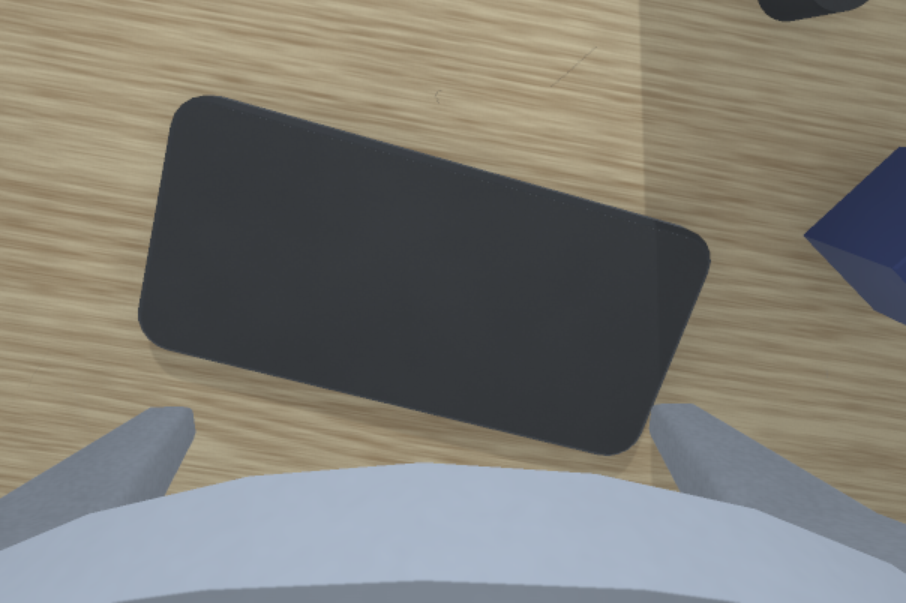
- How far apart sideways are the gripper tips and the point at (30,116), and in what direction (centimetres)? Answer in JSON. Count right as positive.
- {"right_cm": -10.1}
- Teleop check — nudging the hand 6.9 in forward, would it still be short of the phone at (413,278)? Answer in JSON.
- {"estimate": false}
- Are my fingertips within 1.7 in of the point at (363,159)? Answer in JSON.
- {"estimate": false}
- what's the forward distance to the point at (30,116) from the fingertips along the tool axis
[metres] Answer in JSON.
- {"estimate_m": 0.081}
